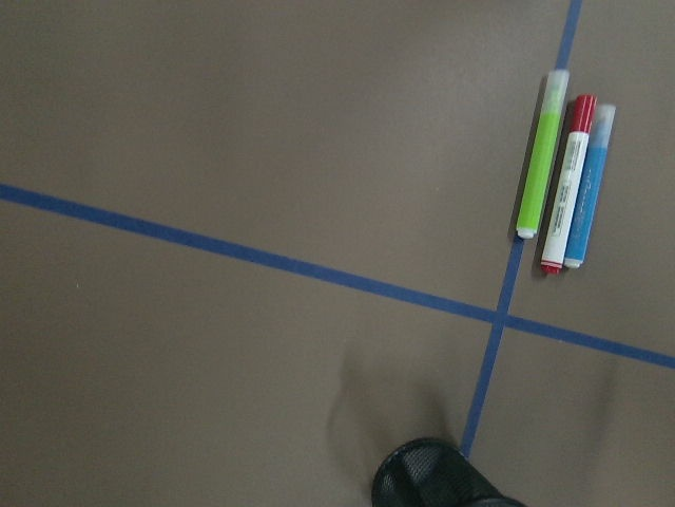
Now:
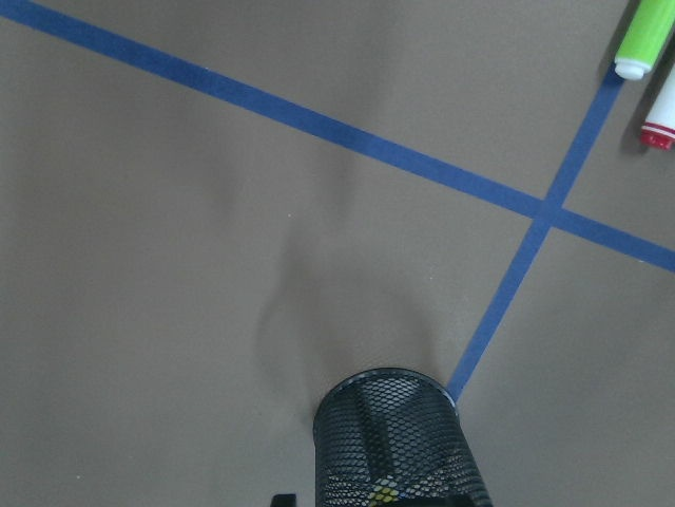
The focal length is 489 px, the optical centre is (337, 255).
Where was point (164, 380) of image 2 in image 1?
out of view
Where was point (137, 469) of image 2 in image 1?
out of view
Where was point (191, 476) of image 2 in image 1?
out of view
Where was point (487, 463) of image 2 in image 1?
out of view
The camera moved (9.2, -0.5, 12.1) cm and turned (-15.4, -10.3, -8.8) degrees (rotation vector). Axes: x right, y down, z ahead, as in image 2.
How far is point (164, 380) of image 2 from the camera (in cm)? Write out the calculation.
Match in image 1: out of view, so can't triangulate
Estimated depth ≈ 26.2 cm
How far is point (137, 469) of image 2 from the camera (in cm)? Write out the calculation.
Match in image 1: out of view, so can't triangulate
Estimated depth ≈ 28.1 cm
